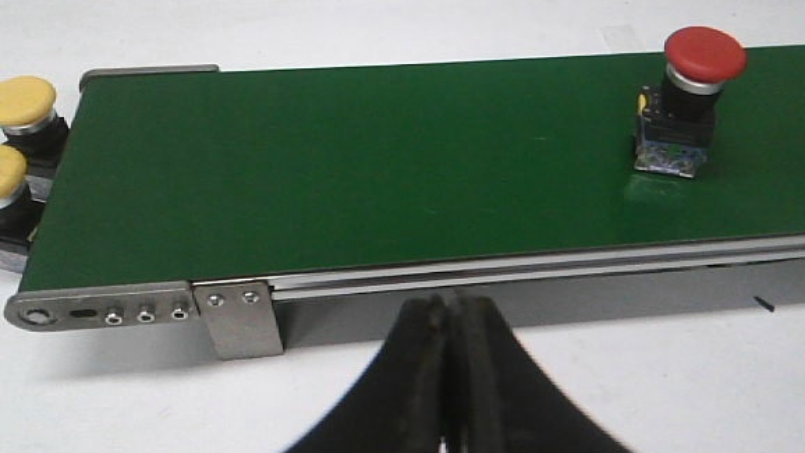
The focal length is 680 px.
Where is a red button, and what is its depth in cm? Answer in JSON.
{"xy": [704, 53], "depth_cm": 33.6}
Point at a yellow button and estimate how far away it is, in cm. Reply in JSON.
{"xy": [25, 95], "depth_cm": 38.2}
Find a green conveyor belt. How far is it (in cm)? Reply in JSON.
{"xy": [199, 176], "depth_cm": 35.8}
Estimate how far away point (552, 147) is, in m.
0.385
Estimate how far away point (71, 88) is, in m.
0.496
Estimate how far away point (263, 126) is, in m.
0.384
